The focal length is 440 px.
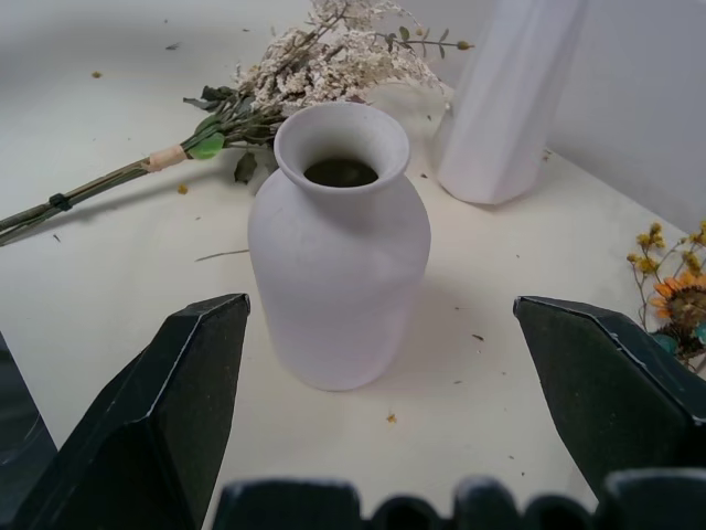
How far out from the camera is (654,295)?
30.0 cm

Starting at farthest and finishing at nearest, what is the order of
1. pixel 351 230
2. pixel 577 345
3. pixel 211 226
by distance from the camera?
1. pixel 211 226
2. pixel 351 230
3. pixel 577 345

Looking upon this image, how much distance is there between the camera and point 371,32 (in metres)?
0.328

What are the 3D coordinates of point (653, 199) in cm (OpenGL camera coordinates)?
(26.3, 5.6, -37.0)

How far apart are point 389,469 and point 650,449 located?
176 millimetres

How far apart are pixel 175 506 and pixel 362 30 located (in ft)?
1.138

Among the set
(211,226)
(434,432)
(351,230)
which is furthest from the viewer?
(211,226)

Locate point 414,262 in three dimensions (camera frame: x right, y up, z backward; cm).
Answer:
(2.7, 0.1, -18.0)

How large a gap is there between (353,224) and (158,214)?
0.659 ft

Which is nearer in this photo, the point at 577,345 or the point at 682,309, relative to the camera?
the point at 577,345

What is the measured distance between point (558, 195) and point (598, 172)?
7.4 centimetres

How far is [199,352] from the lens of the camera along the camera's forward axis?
0.239ft

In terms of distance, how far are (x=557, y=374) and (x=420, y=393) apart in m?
0.165

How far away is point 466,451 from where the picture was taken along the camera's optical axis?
0.747ft

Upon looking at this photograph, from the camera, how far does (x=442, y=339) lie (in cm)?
26.5

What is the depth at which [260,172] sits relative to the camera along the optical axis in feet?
1.113

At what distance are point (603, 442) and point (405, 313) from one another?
0.135 meters

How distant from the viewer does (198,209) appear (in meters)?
0.315

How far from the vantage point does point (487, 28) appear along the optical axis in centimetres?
27.2

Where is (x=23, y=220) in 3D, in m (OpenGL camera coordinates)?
(-0.218, 0.030, -0.290)

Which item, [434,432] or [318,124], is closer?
[318,124]

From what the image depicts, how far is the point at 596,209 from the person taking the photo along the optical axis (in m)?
0.349

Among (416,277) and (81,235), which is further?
(81,235)
